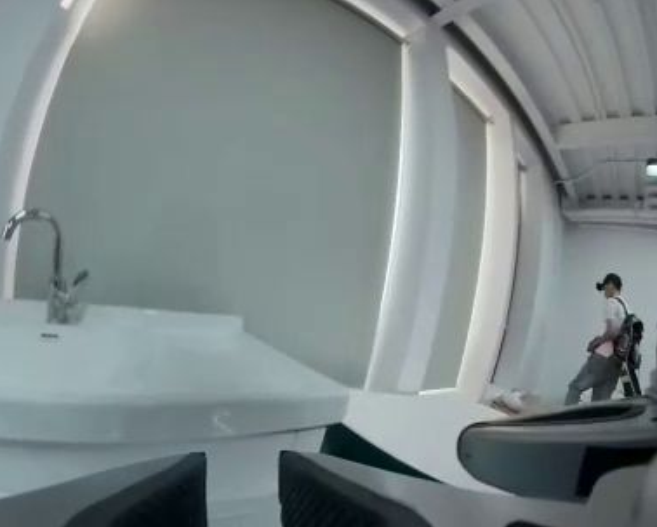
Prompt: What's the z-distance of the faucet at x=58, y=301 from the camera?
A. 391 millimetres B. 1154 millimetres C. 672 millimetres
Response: A. 391 millimetres

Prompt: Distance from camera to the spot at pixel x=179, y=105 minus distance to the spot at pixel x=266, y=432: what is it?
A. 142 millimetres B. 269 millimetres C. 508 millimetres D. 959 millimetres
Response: C. 508 millimetres

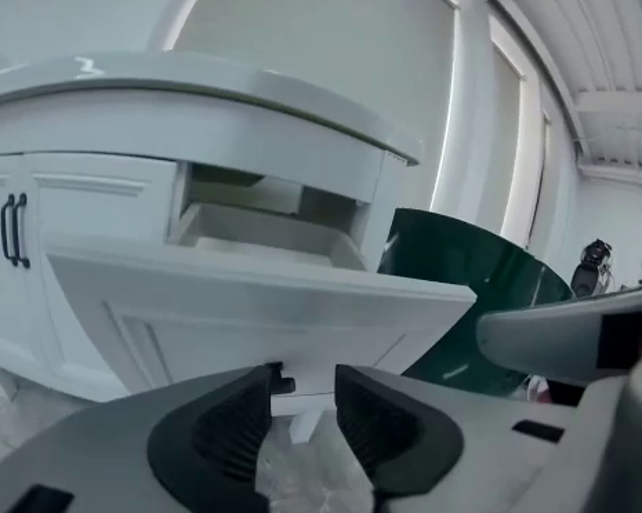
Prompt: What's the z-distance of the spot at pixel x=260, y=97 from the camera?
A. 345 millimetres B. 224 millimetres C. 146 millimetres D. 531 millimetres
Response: B. 224 millimetres

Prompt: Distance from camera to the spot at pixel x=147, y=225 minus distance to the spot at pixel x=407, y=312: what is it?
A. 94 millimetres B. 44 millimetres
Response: A. 94 millimetres

